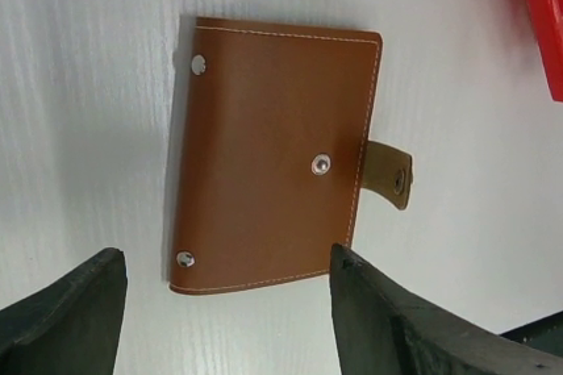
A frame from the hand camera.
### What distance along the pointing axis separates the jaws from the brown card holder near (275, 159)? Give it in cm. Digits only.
5.5

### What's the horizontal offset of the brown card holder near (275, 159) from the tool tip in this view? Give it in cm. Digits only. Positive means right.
+1.9

